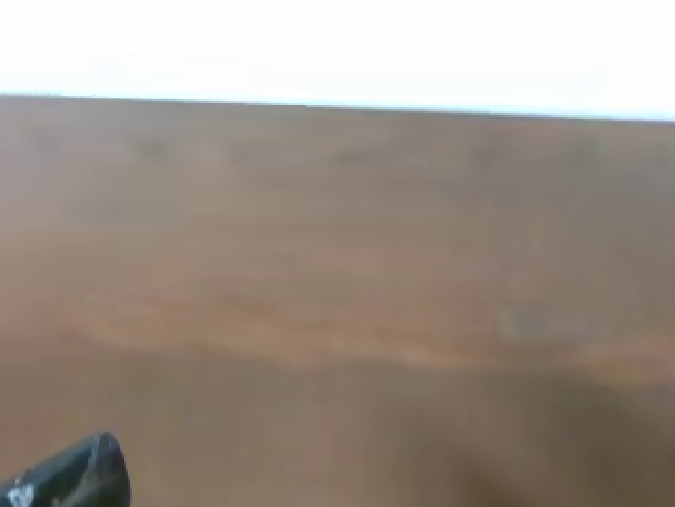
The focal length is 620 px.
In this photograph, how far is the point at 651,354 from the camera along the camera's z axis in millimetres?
397

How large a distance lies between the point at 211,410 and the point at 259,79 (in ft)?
1.315

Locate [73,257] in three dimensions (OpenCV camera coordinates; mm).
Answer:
(-206, 3, 523)

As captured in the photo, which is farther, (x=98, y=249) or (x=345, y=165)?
(x=345, y=165)

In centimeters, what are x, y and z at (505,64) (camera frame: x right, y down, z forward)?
(17.2, -19.3, 61.8)

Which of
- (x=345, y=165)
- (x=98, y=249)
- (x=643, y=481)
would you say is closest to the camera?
(x=643, y=481)

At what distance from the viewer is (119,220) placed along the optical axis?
555 millimetres

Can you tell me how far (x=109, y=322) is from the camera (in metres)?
0.467

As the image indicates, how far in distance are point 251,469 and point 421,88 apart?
17.20 inches

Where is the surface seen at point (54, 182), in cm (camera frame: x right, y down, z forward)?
(-25.4, -6.4, 60.5)

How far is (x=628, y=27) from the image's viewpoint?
569 millimetres

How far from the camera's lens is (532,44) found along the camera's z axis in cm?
59.9

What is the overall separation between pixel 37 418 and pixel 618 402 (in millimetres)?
364

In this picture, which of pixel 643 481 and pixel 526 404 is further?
pixel 526 404

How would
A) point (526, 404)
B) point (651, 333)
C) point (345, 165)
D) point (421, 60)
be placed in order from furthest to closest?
point (421, 60)
point (345, 165)
point (651, 333)
point (526, 404)

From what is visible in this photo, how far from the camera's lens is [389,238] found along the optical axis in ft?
1.673

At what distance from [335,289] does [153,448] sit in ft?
0.539

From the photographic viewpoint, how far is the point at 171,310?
0.469 metres

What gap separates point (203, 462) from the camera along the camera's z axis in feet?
1.228

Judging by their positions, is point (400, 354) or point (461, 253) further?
point (461, 253)

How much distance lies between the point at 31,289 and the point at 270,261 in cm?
17.7

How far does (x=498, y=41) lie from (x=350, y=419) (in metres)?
0.412

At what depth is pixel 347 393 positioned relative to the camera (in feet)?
1.312
